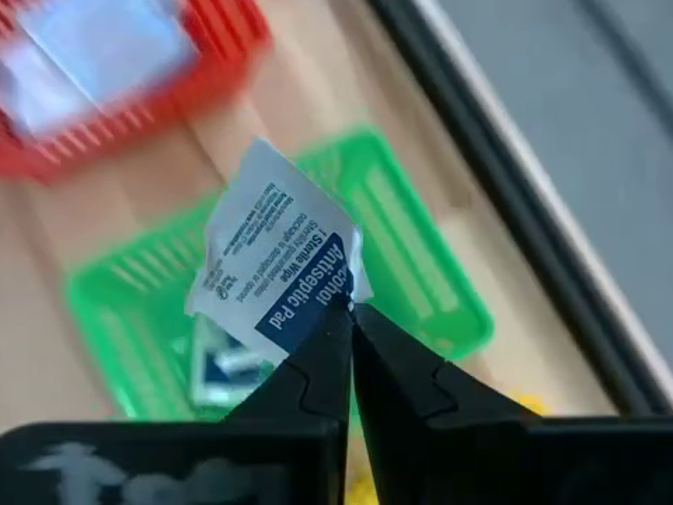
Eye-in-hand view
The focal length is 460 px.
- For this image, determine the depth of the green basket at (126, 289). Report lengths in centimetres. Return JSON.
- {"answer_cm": 21.8}
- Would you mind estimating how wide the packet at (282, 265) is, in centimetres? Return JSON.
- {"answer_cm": 3.9}
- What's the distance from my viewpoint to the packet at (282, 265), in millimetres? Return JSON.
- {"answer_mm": 109}
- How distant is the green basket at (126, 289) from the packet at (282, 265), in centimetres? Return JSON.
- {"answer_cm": 13.8}
